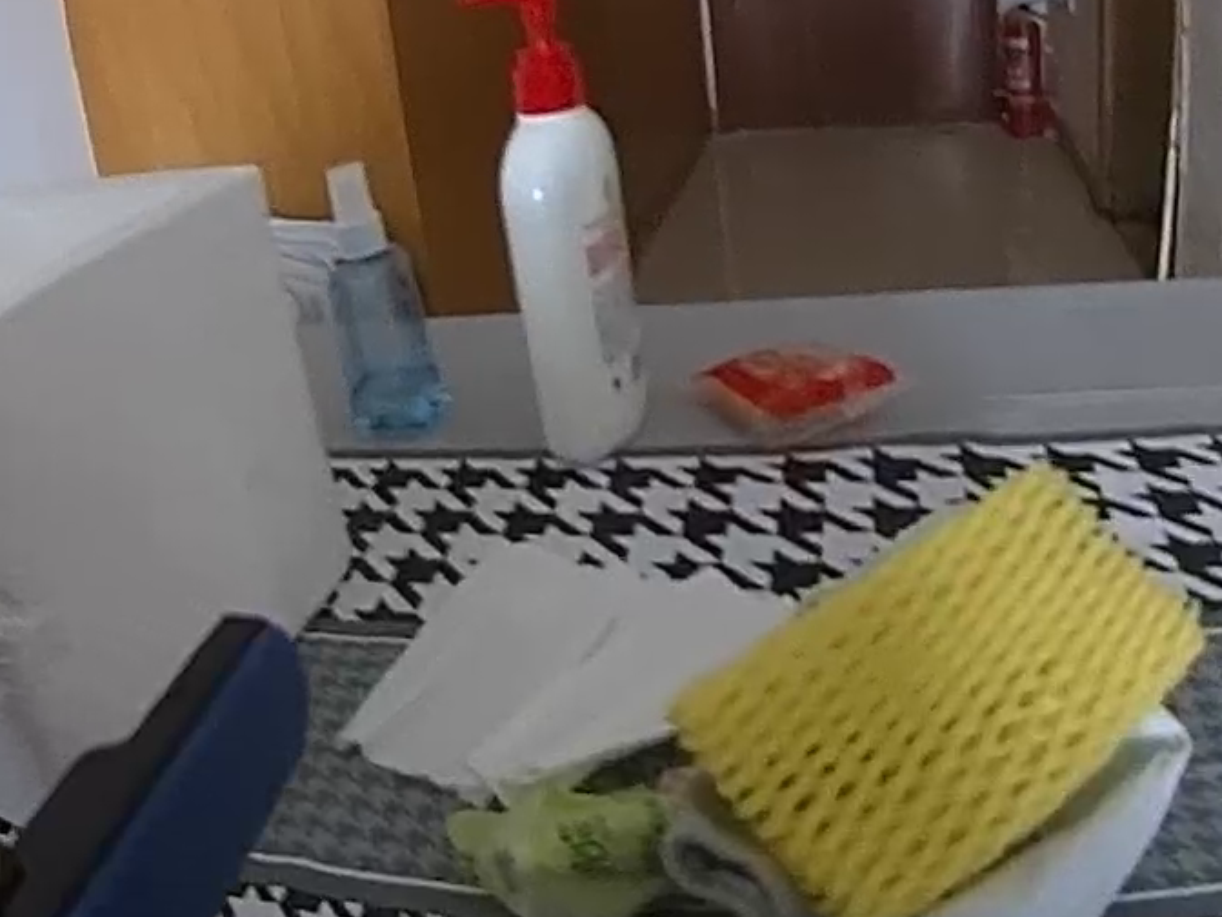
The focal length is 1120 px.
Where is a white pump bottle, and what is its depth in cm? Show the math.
Pixel: (570, 273)
Endpoints: (501, 229), (622, 209)
Apparent span = √((622 - 501)² + (229 - 209)²) = 123 px
Actual span ≈ 5.0 cm
Distance from the camera = focal length · actual span / apparent span = 1120 · 5.0 / 123 = 45.5 cm
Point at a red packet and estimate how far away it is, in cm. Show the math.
Pixel: (797, 386)
Endpoints: (700, 399), (896, 385)
Apparent span = √((896 - 700)² + (399 - 385)²) = 196 px
Actual span ≈ 8.9 cm
Distance from the camera = focal length · actual span / apparent span = 1120 · 8.9 / 196 = 50.9 cm
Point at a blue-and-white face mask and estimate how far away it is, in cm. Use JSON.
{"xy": [1039, 910], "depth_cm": 19.0}
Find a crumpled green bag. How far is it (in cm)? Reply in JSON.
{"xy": [566, 846], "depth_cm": 23.5}
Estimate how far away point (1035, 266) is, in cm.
262.8
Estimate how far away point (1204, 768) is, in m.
0.28
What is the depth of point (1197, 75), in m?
1.94
